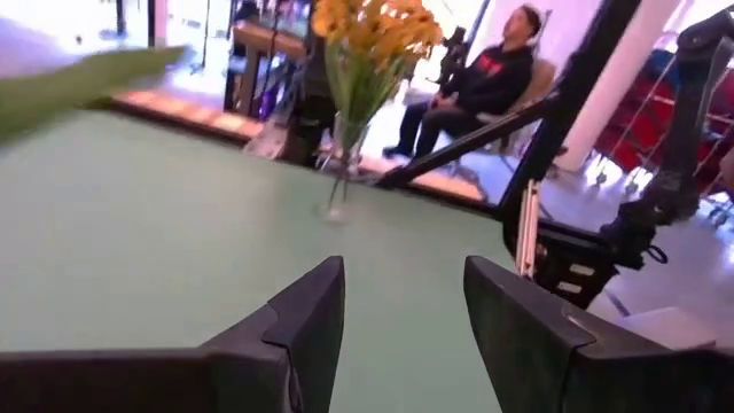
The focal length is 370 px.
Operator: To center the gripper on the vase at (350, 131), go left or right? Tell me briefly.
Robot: My answer: left.
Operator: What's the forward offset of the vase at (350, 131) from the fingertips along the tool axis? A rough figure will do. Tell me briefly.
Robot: Approximately 14 inches.
